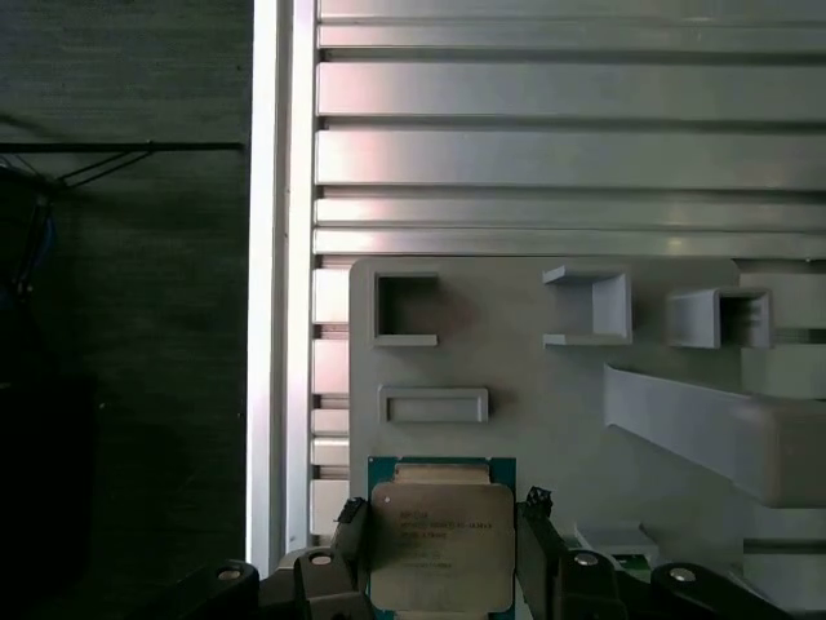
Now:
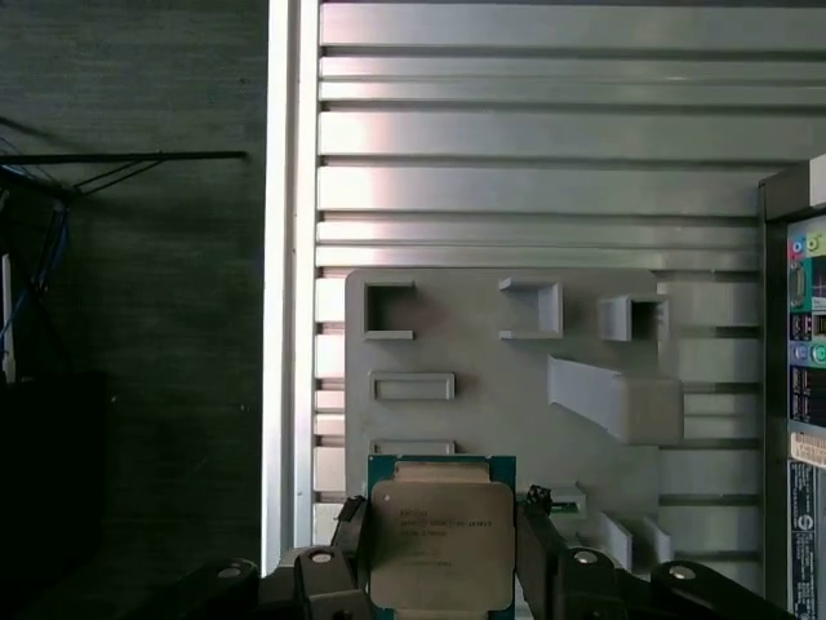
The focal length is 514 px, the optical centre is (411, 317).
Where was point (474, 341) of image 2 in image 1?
[511, 348]
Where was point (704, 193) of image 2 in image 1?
[796, 162]
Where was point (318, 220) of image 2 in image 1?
[315, 197]
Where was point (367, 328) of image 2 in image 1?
[377, 331]
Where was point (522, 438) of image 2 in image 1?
[571, 469]
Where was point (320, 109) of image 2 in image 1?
[318, 59]
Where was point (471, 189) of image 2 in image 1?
[506, 158]
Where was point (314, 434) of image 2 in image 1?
[311, 463]
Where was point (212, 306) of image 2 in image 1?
[206, 307]
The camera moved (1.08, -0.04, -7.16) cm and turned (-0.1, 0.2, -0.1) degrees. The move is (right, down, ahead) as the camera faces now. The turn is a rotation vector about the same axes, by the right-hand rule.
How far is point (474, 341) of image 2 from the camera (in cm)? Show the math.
Match in image 1: (511, 348)
Lens distortion: small
With the camera's turn undone = (511, 348) rotated by (0.1, -0.2, 0.1) degrees = (509, 347)
Parallax in x = 509 - 474 = 35 px
Pixels from centre = 509 - 411 = 98 px
Depth = (focal length * move right - pixels from centre * move ahead) / parallax = (514 * 1.08 - 98 * (-7.16)) / 35 = (555.12 - (-701.68)) / 35 = 1256.8 / 35 = 35.9 cm
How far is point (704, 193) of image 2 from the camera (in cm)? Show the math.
Match in image 1: (796, 162)
Lens distortion: small
With the camera's turn undone = (796, 162) rotated by (0.1, -0.2, 0.1) degrees = (794, 162)
Parallax in x = 794 - 704 = 90 px
Pixels from centre = 794 - 411 = 383 px
Depth = (focal length * move right - pixels from centre * move ahead) / parallax = (514 * 1.08 - 383 * (-7.16)) / 90 = (555.12 - (-2742.28)) / 90 = 3297.4 / 90 = 36.6 cm
